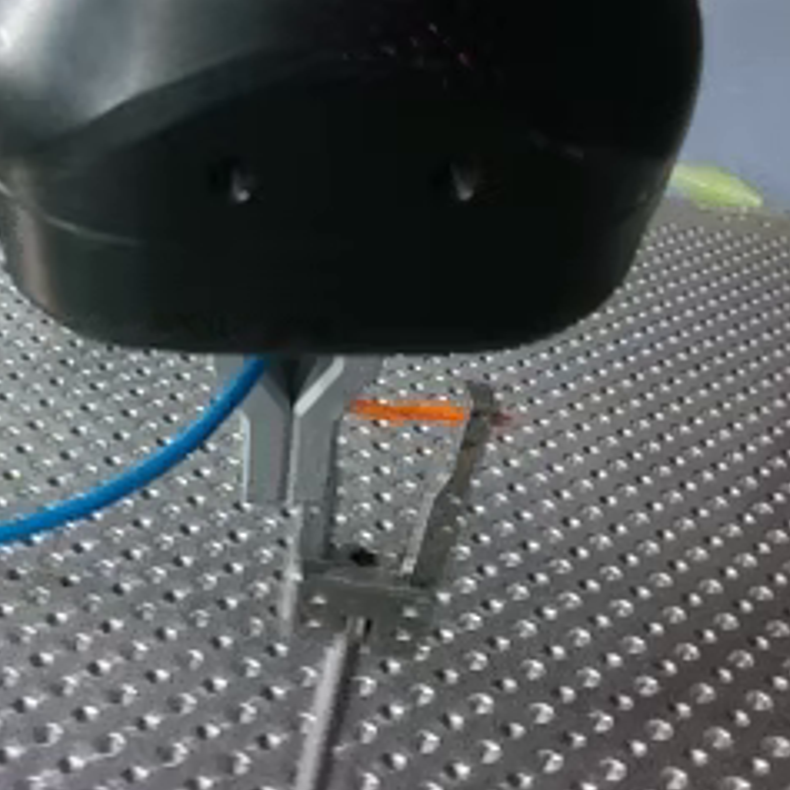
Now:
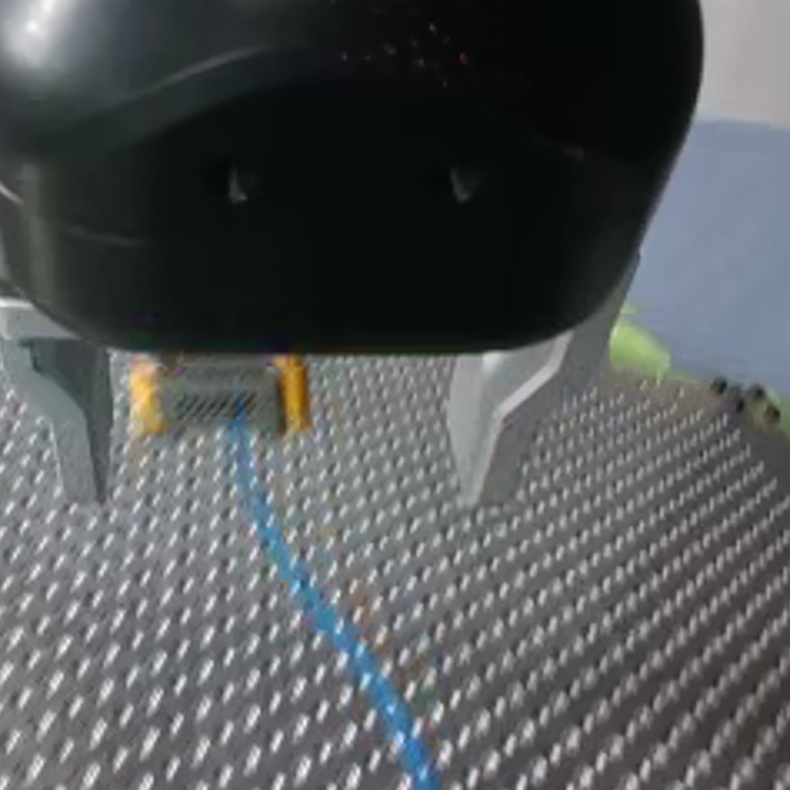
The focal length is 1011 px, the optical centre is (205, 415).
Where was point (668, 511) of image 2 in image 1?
[738, 313]
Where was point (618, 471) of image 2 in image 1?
[690, 285]
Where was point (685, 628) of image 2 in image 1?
[742, 397]
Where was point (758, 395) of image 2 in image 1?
out of view
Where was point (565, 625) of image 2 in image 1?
[620, 395]
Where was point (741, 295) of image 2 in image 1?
out of view
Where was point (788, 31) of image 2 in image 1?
out of view
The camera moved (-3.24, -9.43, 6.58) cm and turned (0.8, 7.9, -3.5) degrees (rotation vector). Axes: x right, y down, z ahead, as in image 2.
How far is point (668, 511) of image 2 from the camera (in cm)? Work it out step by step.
Same point in image 1: (738, 313)
Lens distortion: small
Without the rotation = (738, 313) rotated by (-0.8, -7.9, 3.5) degrees = (575, 360)
Parallax in y = 360 - 511 = -151 px
Pixels from centre = 360 - 415 = -55 px
Depth = (focal length * move down - pixels from centre * move ahead) / parallax = (1011 * (-9.43) - (-55) * 6.58) / (-151) = (-9533.73 - (-361.9)) / (-151) = -9171.83 / (-151) = 60.7 cm
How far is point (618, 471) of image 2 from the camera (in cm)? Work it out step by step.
Same point in image 1: (690, 285)
Lens distortion: small
Without the rotation = (690, 285) rotated by (-0.8, -7.9, 3.5) degrees = (534, 330)
Parallax in y = 330 - 471 = -141 px
Pixels from centre = 330 - 415 = -85 px
Depth = (focal length * move down - pixels from centre * move ahead) / parallax = (1011 * (-9.43) - (-85) * 6.58) / (-141) = (-9533.73 - (-559.3)) / (-141) = -8974.43 / (-141) = 63.6 cm
